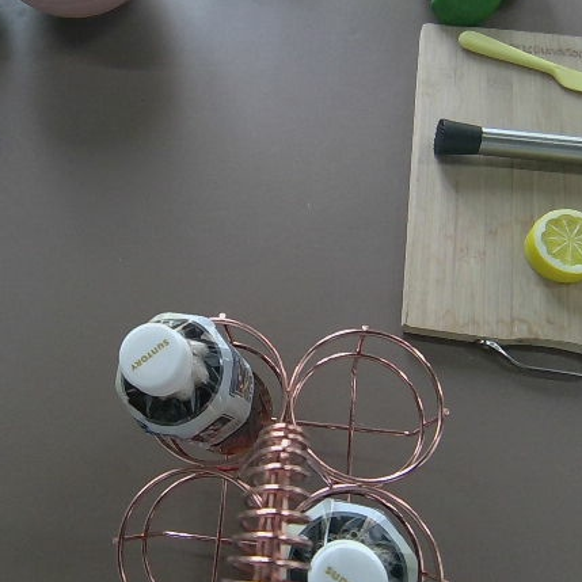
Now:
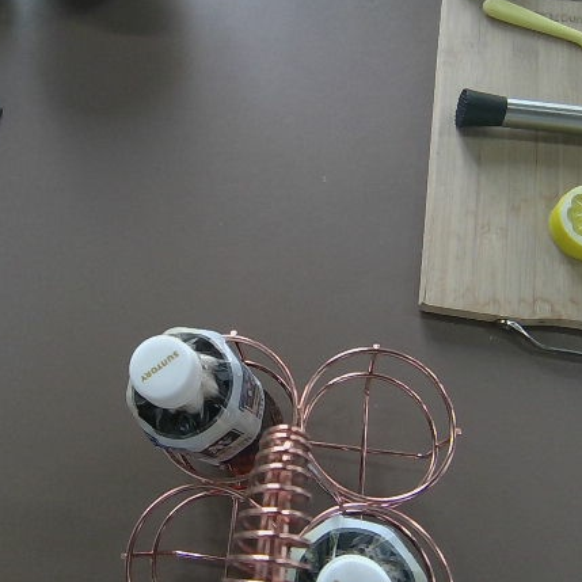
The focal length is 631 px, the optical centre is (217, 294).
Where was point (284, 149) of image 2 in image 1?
[270, 178]
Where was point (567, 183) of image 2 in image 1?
[542, 208]
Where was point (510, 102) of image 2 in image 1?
[485, 131]
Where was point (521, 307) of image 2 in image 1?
[499, 327]
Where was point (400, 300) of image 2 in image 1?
[384, 321]
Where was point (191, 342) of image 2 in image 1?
moved
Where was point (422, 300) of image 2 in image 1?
[404, 322]
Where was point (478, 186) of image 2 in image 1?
[456, 211]
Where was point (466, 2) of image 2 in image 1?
[442, 35]
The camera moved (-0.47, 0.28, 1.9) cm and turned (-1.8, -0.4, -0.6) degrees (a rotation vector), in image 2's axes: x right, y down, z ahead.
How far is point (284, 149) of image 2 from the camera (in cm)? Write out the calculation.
In image 1: (270, 178)
Lens distortion: small
Without the rotation = (270, 178) rotated by (1.8, 0.4, 0.6) degrees = (276, 158)
Parallax in y = 158 - 149 = 9 px, too small to triangulate
Depth by eye ≈ 57.6 cm
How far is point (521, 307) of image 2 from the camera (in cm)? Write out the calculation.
In image 1: (499, 327)
Lens distortion: small
Without the rotation = (499, 327) rotated by (1.8, 0.4, 0.6) degrees = (504, 310)
Parallax in x = 504 - 521 = -17 px
Pixels from centre = 504 - 217 = 287 px
Depth = (focal length * move right - pixels from centre * move ahead) / parallax = (631 * (-0.47) - 287 * 1.9) / (-17) = (-296.57 - 545.3) / (-17) = -841.87 / (-17) = 49.5 cm
